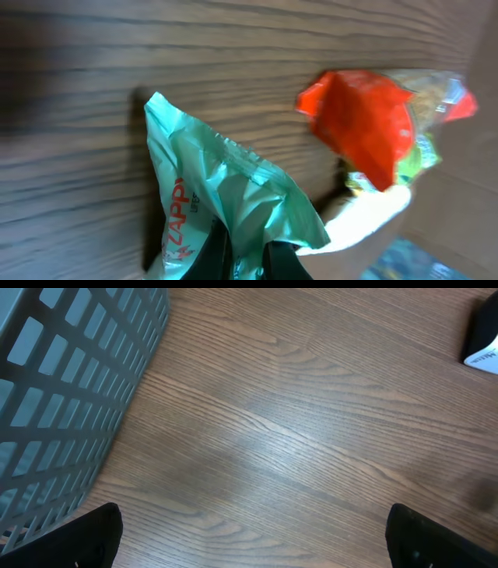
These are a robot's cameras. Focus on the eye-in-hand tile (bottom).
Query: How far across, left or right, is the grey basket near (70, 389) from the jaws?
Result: 13.8 cm left
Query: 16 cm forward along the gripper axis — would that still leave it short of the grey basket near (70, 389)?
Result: no
